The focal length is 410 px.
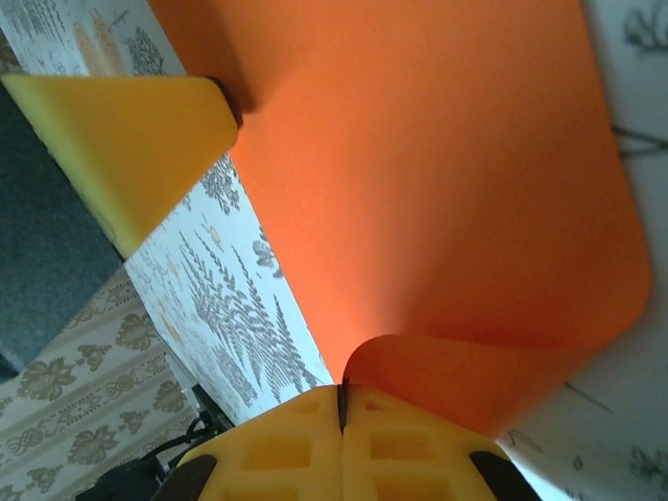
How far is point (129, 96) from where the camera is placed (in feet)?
0.249

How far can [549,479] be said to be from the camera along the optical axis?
0.254ft

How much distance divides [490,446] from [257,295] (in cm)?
11.6

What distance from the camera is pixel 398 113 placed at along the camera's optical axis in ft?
0.214

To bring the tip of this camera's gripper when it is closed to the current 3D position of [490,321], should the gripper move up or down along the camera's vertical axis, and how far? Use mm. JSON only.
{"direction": "up", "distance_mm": 23}

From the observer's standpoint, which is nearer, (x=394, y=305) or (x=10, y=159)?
(x=10, y=159)

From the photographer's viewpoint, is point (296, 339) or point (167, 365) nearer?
point (296, 339)

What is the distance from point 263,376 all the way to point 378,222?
0.527 feet

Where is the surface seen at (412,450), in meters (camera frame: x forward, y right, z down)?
(0.070, 0.013, 0.035)

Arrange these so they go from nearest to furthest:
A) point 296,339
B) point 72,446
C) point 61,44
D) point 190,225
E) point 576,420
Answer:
point 576,420, point 296,339, point 190,225, point 61,44, point 72,446

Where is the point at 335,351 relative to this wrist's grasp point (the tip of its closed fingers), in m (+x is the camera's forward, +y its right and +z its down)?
(0.034, -0.002, -0.004)

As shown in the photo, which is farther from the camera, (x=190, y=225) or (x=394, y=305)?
(x=190, y=225)

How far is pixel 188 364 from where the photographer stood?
481 millimetres

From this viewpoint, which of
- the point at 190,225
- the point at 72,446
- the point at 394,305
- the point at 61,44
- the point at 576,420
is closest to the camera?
the point at 576,420

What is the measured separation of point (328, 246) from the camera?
10.1cm

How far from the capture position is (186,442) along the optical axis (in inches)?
16.81

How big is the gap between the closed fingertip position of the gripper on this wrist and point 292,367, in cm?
8.1

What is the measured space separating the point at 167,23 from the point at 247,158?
45 mm

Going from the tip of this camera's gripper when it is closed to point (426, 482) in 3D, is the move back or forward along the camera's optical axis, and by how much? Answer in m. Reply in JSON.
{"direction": "back", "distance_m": 0.036}

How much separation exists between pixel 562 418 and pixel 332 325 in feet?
0.216

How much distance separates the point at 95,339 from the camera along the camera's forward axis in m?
0.619

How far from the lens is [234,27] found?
9.0 centimetres

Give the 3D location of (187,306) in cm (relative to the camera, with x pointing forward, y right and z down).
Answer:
(30.6, -11.3, 4.2)

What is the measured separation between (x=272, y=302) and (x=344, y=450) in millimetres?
94

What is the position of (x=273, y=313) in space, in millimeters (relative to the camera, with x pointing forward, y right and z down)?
(158, -24, 25)

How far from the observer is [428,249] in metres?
0.074
